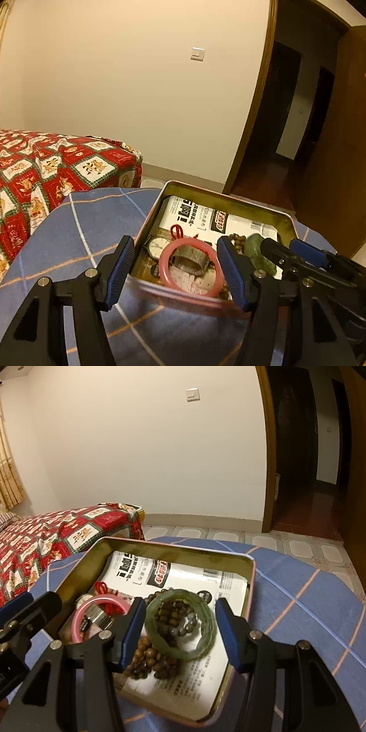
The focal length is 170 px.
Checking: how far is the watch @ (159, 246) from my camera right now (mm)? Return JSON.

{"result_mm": 187}

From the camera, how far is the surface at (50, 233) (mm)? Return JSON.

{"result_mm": 164}

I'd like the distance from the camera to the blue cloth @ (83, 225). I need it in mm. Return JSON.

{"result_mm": 191}

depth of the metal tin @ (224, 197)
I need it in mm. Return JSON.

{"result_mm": 239}

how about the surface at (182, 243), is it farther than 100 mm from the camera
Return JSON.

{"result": true}

